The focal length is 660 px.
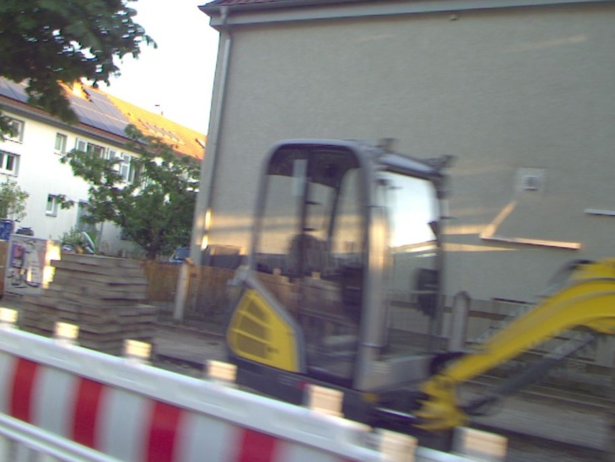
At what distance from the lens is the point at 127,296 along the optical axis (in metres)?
7.04

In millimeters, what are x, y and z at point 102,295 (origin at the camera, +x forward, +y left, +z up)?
(6818, 2166, -645)

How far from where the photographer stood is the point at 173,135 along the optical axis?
129ft

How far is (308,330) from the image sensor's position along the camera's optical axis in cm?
481

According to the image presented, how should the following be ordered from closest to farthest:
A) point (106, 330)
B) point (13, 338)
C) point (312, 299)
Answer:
point (312, 299) < point (106, 330) < point (13, 338)

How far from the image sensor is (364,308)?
4375 mm

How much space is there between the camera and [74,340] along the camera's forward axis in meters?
6.83

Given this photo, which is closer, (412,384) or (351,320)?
(351,320)

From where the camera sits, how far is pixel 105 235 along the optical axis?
31.5 metres

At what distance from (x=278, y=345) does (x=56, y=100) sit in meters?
5.58

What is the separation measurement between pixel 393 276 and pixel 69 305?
399cm

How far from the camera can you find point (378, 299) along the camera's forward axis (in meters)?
4.30

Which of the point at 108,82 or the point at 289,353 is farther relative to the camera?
the point at 108,82

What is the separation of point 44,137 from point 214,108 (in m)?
17.0

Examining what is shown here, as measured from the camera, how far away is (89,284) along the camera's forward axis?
6.93m

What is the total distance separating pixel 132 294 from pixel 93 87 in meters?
3.15

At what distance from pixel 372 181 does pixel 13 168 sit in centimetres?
2575

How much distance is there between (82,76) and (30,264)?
509cm

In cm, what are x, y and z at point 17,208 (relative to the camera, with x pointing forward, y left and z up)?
(2680, 1202, 88)

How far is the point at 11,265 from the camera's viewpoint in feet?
41.7

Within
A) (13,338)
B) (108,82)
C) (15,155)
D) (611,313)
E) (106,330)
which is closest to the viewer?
(611,313)

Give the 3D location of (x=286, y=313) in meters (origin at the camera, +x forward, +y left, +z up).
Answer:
(4.77, 0.16, -0.58)

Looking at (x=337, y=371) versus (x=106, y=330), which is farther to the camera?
(x=106, y=330)
